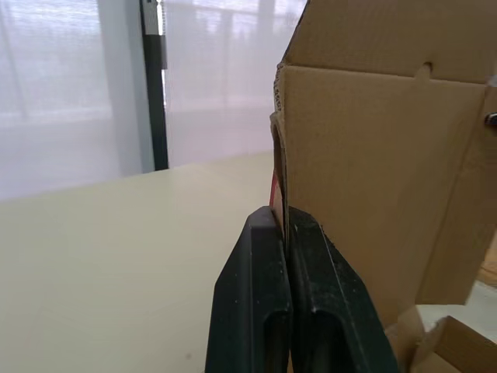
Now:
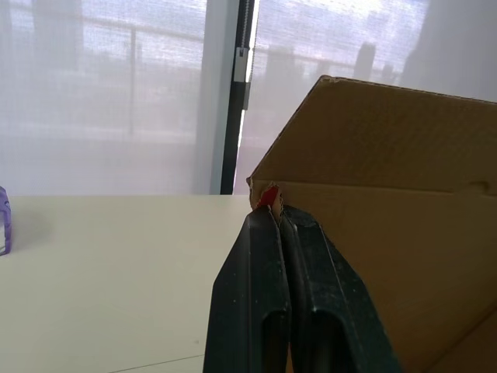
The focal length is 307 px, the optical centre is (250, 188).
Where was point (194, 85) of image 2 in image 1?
[96, 45]
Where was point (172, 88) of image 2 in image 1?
[68, 51]
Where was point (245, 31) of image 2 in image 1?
out of view
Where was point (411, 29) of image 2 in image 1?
out of view
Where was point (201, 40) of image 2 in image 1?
out of view
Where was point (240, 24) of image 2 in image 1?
out of view
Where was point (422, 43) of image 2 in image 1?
out of view
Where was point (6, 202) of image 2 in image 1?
out of view
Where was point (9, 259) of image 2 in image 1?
out of view
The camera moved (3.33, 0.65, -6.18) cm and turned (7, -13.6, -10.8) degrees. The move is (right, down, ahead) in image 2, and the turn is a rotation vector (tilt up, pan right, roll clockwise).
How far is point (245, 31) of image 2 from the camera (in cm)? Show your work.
In image 1: out of view, so can't triangulate
Depth by eye ≈ 69.8 cm
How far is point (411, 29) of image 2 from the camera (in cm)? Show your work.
In image 1: out of view, so can't triangulate
Depth by eye ≈ 84.3 cm
